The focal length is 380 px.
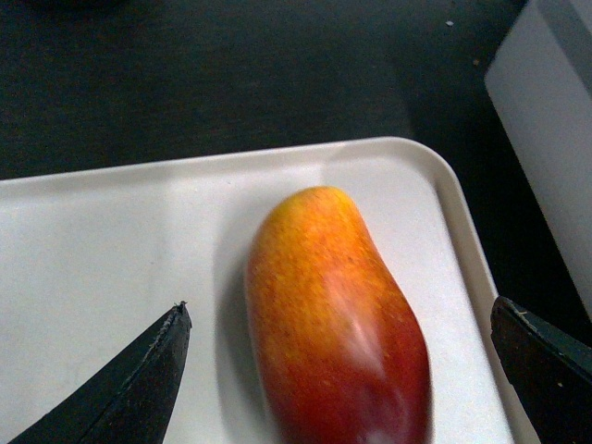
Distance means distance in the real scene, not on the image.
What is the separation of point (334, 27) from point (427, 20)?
0.067m

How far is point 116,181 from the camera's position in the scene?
0.672ft

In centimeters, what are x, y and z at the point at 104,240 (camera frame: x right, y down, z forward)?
(-10.4, 0.5, 19.3)

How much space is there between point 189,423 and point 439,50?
26.4 centimetres

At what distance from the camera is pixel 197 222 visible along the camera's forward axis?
19.5 cm

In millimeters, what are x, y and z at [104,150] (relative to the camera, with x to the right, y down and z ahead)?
(-118, -47, 217)

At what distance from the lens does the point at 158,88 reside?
23.9 cm

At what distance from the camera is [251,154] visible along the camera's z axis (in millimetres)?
205

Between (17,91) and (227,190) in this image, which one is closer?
(227,190)

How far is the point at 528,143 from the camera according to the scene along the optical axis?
7.07 inches

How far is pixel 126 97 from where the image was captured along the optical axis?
0.236 m

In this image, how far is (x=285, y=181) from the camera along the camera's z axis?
0.669 ft

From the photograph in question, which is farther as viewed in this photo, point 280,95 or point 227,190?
point 280,95

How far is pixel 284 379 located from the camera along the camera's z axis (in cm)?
11.3

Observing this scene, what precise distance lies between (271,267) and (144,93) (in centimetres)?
17.3

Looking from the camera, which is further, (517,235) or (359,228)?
(517,235)

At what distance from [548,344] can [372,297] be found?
5.3 centimetres
